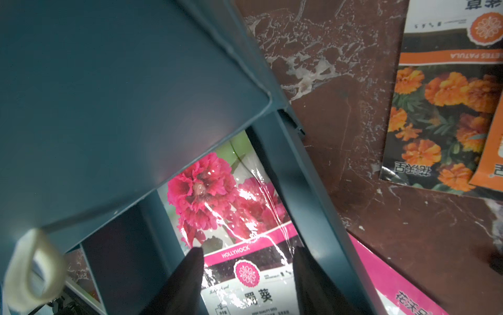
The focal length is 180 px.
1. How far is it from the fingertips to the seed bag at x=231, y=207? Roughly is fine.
approximately 58 mm
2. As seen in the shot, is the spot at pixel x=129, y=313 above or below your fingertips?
below
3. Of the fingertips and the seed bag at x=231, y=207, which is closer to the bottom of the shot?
the fingertips
